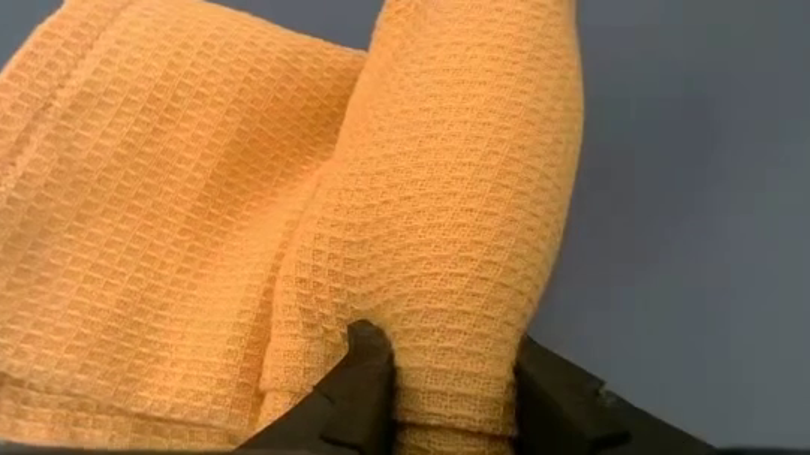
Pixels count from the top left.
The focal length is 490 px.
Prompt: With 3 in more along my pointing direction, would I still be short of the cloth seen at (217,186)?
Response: No.

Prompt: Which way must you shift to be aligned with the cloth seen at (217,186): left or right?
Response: left

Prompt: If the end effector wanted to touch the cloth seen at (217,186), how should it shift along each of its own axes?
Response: Left: 2.4 in / up: 1.3 in / forward: 1.5 in.

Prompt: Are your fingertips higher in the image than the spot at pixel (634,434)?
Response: Yes.

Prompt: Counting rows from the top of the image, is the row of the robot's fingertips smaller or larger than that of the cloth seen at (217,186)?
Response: Larger.

